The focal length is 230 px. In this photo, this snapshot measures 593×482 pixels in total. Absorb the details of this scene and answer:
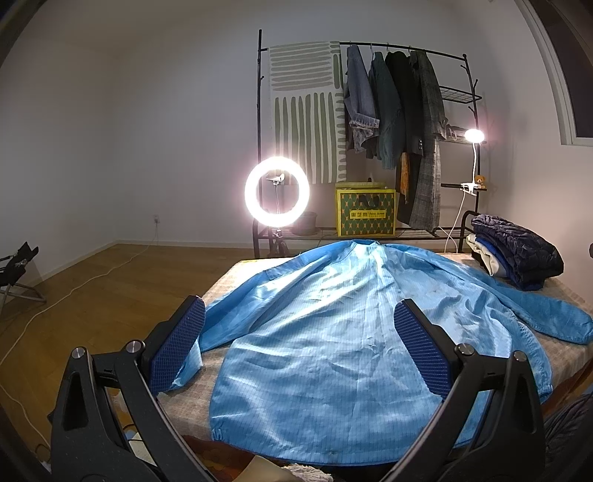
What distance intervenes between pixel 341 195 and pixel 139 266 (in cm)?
163.2

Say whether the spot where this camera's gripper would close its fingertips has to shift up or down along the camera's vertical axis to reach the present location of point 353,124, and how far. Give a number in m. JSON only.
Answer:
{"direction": "up", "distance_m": 0.532}

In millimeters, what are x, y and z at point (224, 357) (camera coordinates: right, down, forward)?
(-123, 210, 333)

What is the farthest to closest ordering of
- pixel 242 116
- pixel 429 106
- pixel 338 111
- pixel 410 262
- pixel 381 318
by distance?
1. pixel 242 116
2. pixel 338 111
3. pixel 429 106
4. pixel 410 262
5. pixel 381 318

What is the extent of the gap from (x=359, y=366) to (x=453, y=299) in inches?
11.47

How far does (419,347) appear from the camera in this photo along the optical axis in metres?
0.084

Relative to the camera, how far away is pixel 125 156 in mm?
1829

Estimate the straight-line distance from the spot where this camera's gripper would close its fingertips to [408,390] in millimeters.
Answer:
254

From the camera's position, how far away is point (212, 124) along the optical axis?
1579 millimetres

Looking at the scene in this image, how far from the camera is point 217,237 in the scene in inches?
73.21

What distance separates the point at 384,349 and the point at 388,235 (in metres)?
0.962

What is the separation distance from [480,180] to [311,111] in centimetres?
110.4

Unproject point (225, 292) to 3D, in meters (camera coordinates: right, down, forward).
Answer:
(-0.195, 0.158, 0.586)

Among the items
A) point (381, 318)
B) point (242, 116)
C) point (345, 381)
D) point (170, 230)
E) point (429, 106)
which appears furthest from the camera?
point (170, 230)

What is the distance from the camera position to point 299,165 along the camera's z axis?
1.279 metres

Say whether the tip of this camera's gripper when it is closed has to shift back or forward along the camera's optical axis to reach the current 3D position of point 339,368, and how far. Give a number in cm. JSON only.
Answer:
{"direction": "forward", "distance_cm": 16.9}

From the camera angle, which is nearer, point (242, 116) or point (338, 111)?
point (338, 111)

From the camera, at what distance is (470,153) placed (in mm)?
1114

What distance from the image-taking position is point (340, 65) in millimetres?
1086

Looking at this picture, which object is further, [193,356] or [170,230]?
[170,230]

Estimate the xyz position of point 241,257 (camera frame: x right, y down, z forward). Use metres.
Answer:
(-0.416, 0.168, 1.679)

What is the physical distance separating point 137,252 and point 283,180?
1828mm

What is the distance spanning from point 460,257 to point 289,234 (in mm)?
969

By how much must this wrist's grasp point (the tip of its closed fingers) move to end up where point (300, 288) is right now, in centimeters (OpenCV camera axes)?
(1.1, 9.9, 42.7)

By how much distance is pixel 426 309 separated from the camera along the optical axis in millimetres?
403

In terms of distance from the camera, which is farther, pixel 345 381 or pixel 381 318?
pixel 381 318

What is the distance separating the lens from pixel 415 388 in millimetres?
229
